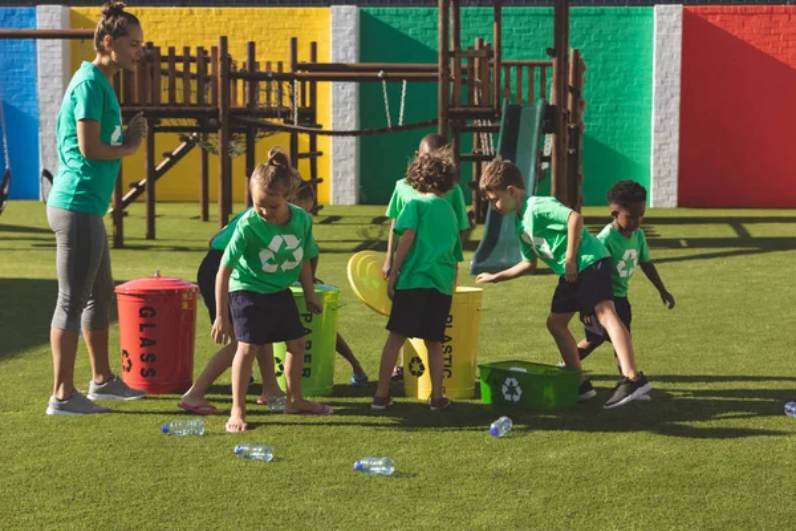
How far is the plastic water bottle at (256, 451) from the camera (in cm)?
973.4
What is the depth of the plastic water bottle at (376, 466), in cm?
934.4
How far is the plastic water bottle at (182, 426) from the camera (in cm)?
1062.5
